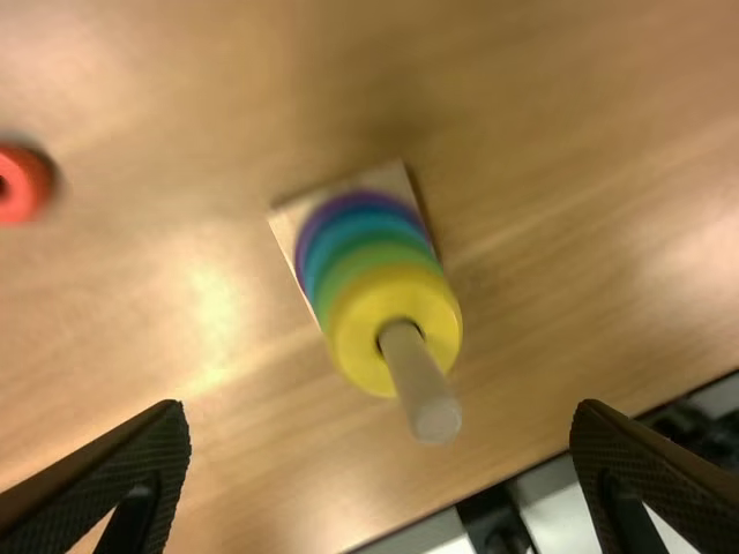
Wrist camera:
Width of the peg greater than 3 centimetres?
no
